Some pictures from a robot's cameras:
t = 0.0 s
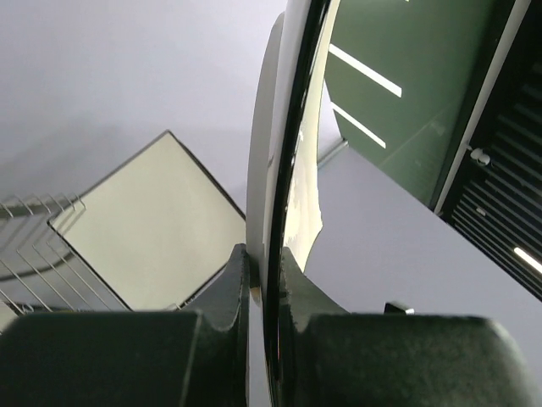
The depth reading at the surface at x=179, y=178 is 51.2 cm.
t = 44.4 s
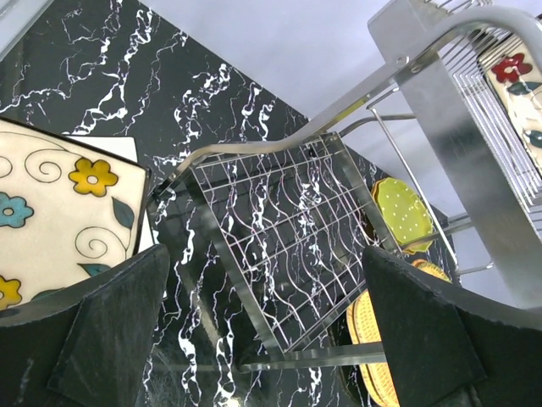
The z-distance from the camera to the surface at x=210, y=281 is 46.2 cm.
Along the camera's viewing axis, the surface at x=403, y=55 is 19.9 cm out.
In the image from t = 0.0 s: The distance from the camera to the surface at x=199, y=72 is 64.4 cm.
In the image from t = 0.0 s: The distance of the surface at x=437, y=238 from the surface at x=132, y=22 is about 88.4 cm.
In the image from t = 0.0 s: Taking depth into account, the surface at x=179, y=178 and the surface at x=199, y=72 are 25.6 cm apart.
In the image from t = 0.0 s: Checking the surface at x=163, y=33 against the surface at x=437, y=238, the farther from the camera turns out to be the surface at x=437, y=238.
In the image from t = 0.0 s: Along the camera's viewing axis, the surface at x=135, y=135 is 65.1 cm out.
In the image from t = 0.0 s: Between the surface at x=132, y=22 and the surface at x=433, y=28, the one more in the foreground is the surface at x=132, y=22.
